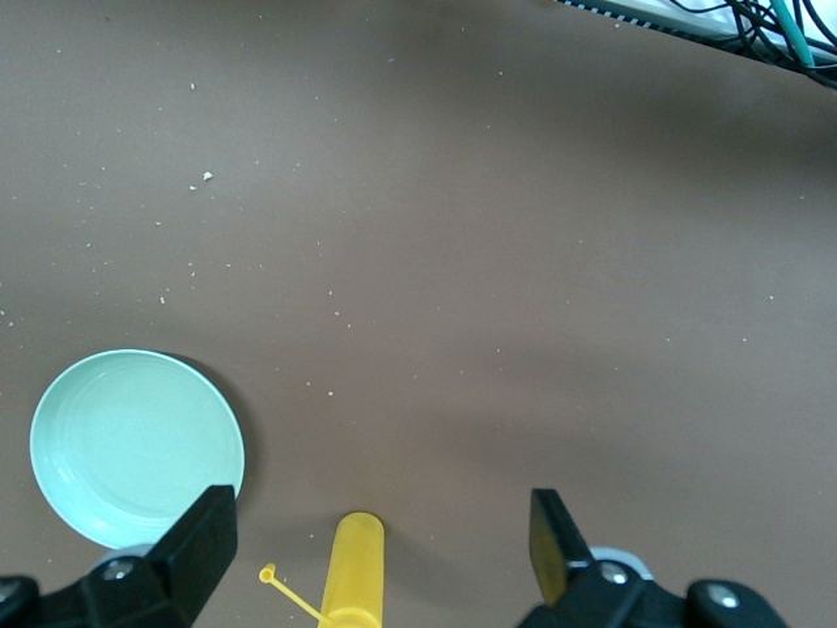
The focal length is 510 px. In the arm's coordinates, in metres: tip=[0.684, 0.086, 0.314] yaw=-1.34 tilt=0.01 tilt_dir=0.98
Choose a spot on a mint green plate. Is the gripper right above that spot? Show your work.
Mint green plate: at (135, 432)
Where the gripper would land: (410, 344)
Offset right in the picture ≈ -0.268 m
Offset up in the picture ≈ -0.082 m
Picture right, in the arm's axes = (cos(yaw), sin(yaw)) = (cos(-1.34), sin(-1.34)) = (0.229, -0.973)
Picture up, in the arm's axes = (-sin(yaw), cos(yaw)) = (0.973, 0.229)
Move = offset right * picture right + offset up * picture up = -0.268 * (0.229, -0.973) + (-0.082) * (0.973, 0.229) = (-0.141, 0.242) m
New position = tip + move = (0.684, 0.086) + (-0.141, 0.242) = (0.543, 0.328) m
Distance to move = sqrt((-0.141)^2 + 0.242^2) = 0.280 m
Lined up (within 0.02 m)? 0.280 >= 0.02, so no
